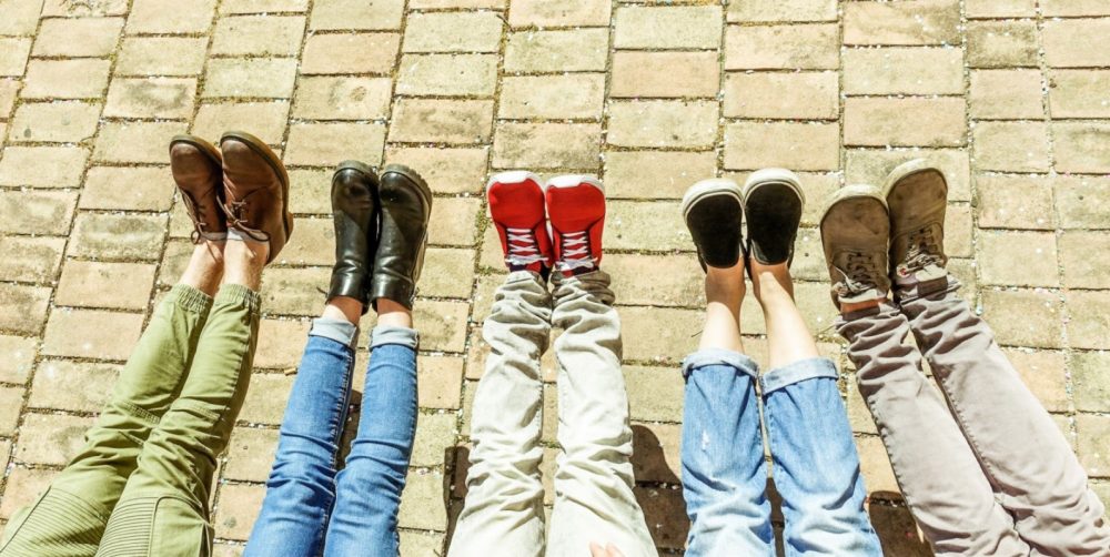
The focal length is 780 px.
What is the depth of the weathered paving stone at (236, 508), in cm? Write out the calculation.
Endpoints: (240, 483), (240, 540)
Physical size: about 21.0 cm
Size in pixels = 540 - 483 = 57 px
Depth = focal length * physical size / size in pixels = 780 * 21.0 / 57 = 287.4 cm
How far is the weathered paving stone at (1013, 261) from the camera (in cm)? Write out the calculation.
Endpoints: (976, 257), (1058, 259)
Physical size: about 29.6 cm
Size in pixels = sqrt((1058 - 976)^2 + (259 - 257)^2) = 82 px
Depth = focal length * physical size / size in pixels = 780 * 29.6 / 82 = 281.6 cm
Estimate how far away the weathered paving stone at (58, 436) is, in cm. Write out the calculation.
Endpoints: (14, 455), (93, 418)
Physical size: about 33.7 cm
Size in pixels = sqrt((93 - 14)^2 + (455 - 418)^2) = 87 px
Depth = focal length * physical size / size in pixels = 780 * 33.7 / 87 = 302.1 cm
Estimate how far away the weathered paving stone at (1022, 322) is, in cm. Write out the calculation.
Endpoints: (983, 316), (1061, 316)
Physical size: about 27.7 cm
Size in pixels = 1061 - 983 = 78 px
Depth = focal length * physical size / size in pixels = 780 * 27.7 / 78 = 277.0 cm
